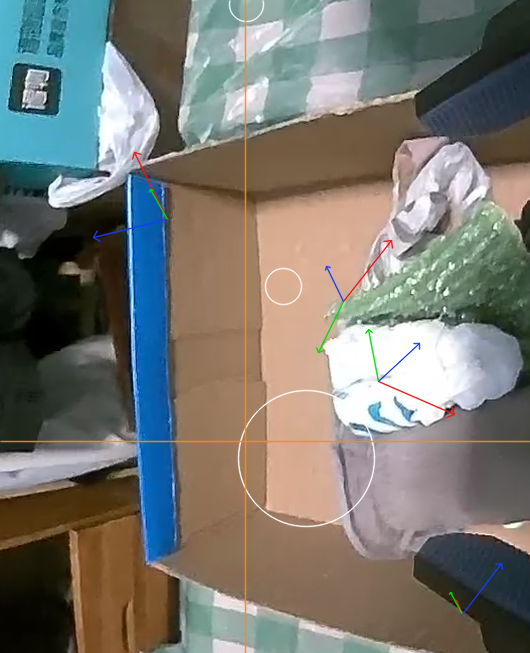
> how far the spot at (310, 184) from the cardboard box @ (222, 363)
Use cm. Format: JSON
{"result_cm": 12.3}
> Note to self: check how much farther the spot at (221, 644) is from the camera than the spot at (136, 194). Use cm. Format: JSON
{"result_cm": 11.7}
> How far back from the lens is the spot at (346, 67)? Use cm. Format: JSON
{"result_cm": 35.5}
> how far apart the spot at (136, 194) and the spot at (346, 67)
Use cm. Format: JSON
{"result_cm": 15.3}
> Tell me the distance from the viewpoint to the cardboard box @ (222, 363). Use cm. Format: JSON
{"result_cm": 37.9}
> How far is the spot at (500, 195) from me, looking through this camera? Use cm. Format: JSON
{"result_cm": 31.3}
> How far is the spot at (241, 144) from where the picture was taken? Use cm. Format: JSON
{"result_cm": 28.3}
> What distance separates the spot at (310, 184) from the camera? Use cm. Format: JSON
{"result_cm": 37.2}
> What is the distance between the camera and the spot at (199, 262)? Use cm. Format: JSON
{"result_cm": 36.2}
